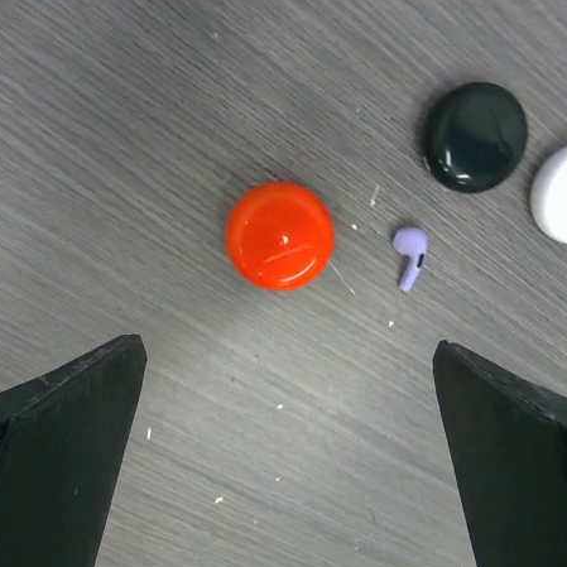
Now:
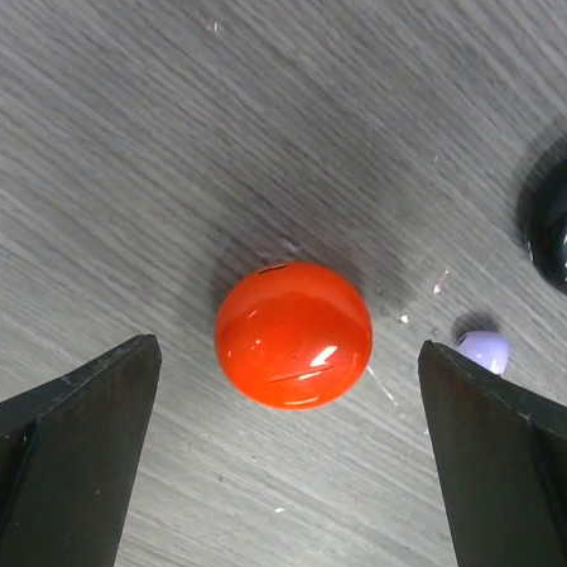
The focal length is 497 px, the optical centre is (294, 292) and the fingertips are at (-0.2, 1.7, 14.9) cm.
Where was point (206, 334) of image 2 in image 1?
[216, 248]
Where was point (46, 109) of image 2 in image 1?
[108, 91]
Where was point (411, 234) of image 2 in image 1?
[349, 163]
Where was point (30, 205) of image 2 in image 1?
[95, 157]
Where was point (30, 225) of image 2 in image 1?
[93, 172]
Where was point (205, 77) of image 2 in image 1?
[209, 66]
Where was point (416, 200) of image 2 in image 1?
[349, 138]
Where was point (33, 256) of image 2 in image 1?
[94, 196]
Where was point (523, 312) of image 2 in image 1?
[433, 216]
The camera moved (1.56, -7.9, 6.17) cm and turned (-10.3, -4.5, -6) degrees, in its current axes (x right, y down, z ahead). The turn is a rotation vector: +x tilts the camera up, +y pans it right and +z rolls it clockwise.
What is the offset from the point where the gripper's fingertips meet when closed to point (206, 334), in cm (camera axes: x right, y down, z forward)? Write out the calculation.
Same point in image 1: (216, 248)
Lens distortion: small
Without the rotation = (216, 248) rotated by (10.3, 4.5, 6) degrees = (264, 150)
Parallax in y = 150 − 334 = -184 px
Pixels from centre = 150 − 292 = -142 px
Depth = (focal length × move down − pixels from centre × move ahead) / parallax = (497 × (-7.9) − (-142) × 6.17) / (-184) = (-3926.3 − (-876.14)) / (-184) = -3050.16 / (-184) = 16.6 cm
Right of the camera = (x − centre x) × depth / focal length = (206 − 294) × 16.6 / 497 = -2.9 cm
Down from the camera = (y − centre y) × depth / focal length = (334 − 292) × 16.6 / 497 = 1.4 cm
From the fingertips = (right, down, depth) − fingertips = (-2.9, 1.4, 16.6) − (-0.2, 1.7, 14.9) = (-2.7, -0.3, 1.7) cm
If I closed now, would that point be between the fingertips? maybe
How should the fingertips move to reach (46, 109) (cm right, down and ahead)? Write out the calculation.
Same point in image 1: (108, 91)
Lens distortion: small
Without the rotation = (108, 91) rotated by (10.3, 4.5, 6) degrees = (164, -34)
Parallax in y = -34 − 109 = -143 px
Pixels from centre = -34 − 292 = -326 px
Depth = (focal length × move down − pixels from centre × move ahead) / parallax = (497 × (-7.9) − (-326) × 6.17) / (-143) = (-3926.3 − (-2011.42)) / (-143) = -1914.88 / (-143) = 13.4 cm
Right of the camera = (x − centre x) × depth / focal length = (46 − 294) × 13.4 / 497 = -6.7 cm
Down from the camera = (y − centre y) × depth / focal length = (109 − 292) × 13.4 / 497 = -4.9 cm
From the fingertips = (right, down, depth) − fingertips = (-6.7, -4.9, 13.4) − (-0.2, 1.7, 14.9) = (-6.5, -6.6, -1.5) cm
If I closed now, would that point be between the fingertips? no
